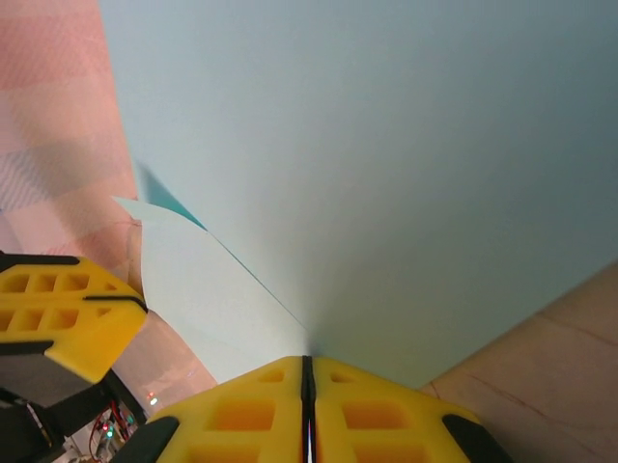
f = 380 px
[request] How far away from the viewer does the point at x=207, y=385 sit? Give it in meters.
[reply] 0.176m
[request] Which is farther away in this picture, the point at x=54, y=348 or the point at x=139, y=22?
[reply] the point at x=54, y=348
[request] How distant is the point at x=207, y=385 from the point at x=297, y=123? Give it in meters.
[reply] 0.151m
[request] Which is closest to the camera between the point at x=395, y=48 and the point at x=111, y=117?
[reply] the point at x=395, y=48
[request] Depth to the point at x=297, y=123, please. Give it in meters.
[reply] 0.062m
[request] Guess how far the point at x=177, y=151 is from the lens. Give it in meters.
[reply] 0.096m
